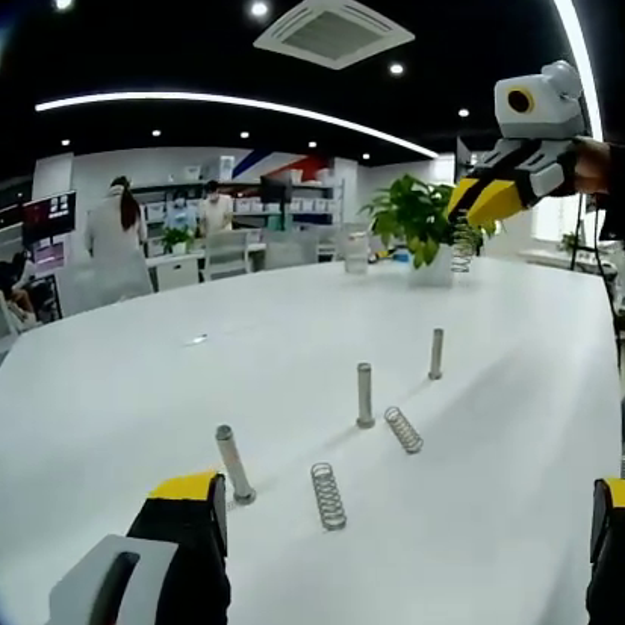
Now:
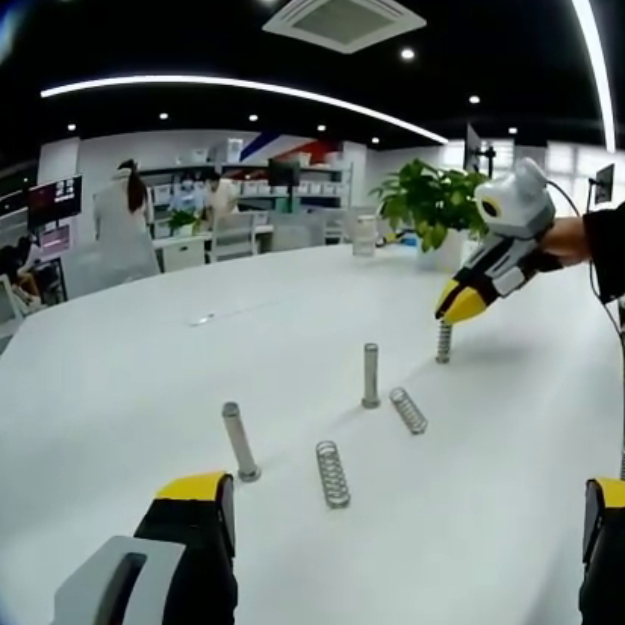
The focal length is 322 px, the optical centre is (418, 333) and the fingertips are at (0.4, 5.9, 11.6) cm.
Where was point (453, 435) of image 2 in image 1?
[450, 454]
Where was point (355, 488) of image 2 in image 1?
[351, 509]
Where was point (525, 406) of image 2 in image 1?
[523, 422]
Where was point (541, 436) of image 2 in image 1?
[538, 451]
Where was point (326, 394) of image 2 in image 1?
[320, 415]
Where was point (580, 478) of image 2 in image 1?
[584, 485]
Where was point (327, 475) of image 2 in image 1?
[323, 497]
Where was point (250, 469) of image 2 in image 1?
[245, 492]
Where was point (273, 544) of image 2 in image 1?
[267, 563]
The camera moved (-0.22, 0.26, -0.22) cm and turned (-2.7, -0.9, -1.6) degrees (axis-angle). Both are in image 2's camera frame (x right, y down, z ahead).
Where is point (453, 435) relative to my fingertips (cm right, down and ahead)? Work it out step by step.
In image 1: (450, 454)
Lens distortion: small
Corrected for the turn = (450, 454) rotated by (2.7, 0.9, 1.6) degrees = (451, 438)
Parallax in y = 438 - 435 = 3 px, too small to triangulate
Depth by eye ≈ 25.3 cm
Right of the camera ≈ 2.8 cm
Down from the camera ≈ 8.3 cm
Offset = (right, down, depth) - fingertips = (2.8, 8.3, 25.3) - (0.4, 5.9, 11.6) = (2.4, 2.4, 13.7) cm
Between the fingers? no
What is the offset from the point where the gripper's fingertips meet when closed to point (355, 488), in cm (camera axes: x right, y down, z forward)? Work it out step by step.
In image 1: (351, 509)
Lens distortion: too large to triangulate
Depth by eye ≈ 19.1 cm
Right of the camera ≈ -4.1 cm
Down from the camera ≈ 10.1 cm
Offset = (right, down, depth) - fingertips = (-4.1, 10.1, 19.1) - (0.4, 5.9, 11.6) = (-4.5, 4.2, 7.5) cm
Between the fingers? no
